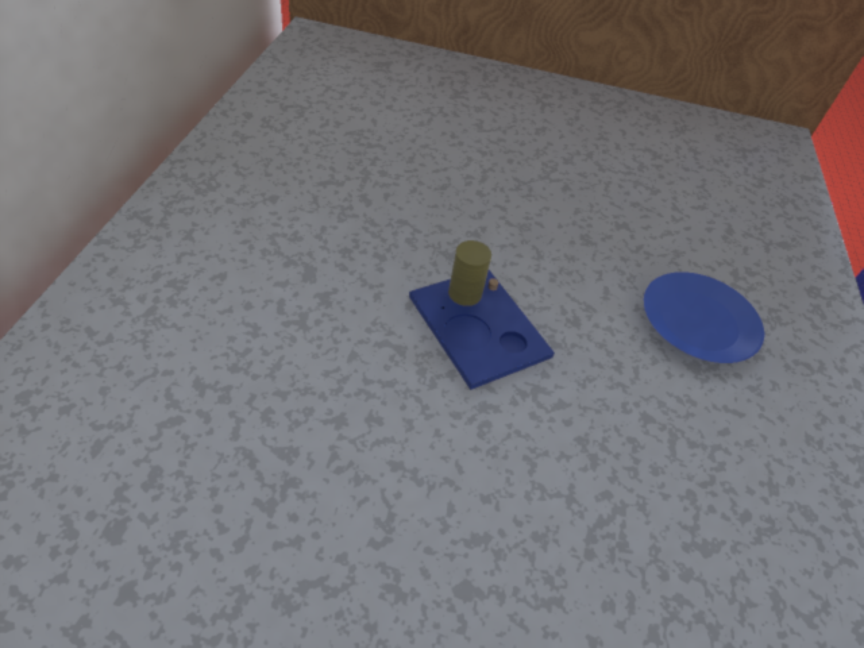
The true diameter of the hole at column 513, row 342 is 3.2 cm.
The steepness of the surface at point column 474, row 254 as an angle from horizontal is 0°.
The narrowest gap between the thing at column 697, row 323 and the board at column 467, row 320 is 13.2 cm.
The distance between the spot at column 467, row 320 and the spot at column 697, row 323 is 28.5 cm.
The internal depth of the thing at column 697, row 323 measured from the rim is 1.0 cm.
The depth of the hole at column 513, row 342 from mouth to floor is 0.8 cm.
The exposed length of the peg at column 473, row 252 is 6.6 cm.
